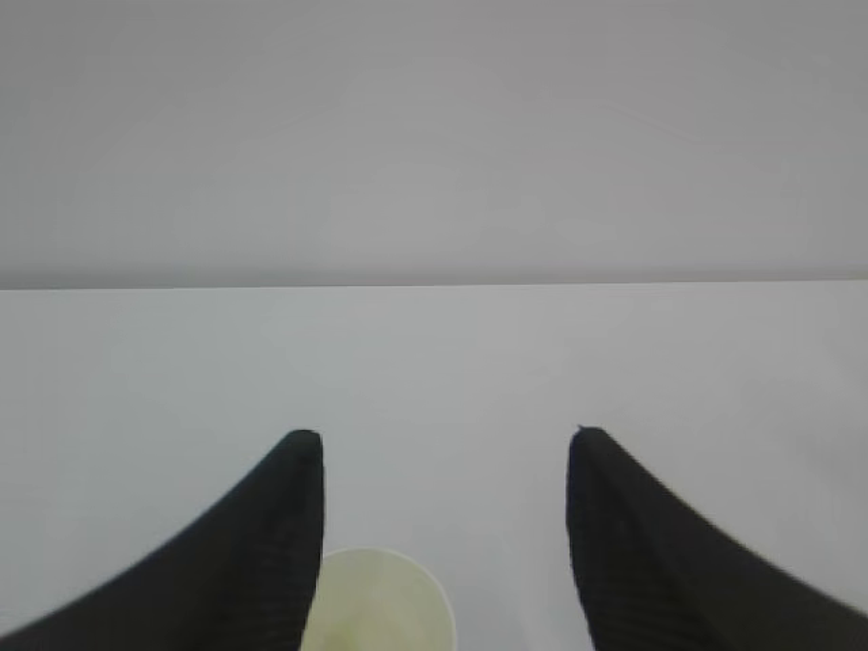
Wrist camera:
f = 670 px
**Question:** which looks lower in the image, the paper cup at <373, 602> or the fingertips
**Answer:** the paper cup at <373, 602>

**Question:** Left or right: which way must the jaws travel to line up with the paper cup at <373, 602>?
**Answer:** left

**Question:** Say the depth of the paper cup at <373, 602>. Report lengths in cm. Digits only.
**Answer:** 27.4

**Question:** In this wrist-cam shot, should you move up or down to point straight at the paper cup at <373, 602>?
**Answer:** down

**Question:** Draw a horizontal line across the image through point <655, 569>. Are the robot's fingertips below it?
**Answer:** no

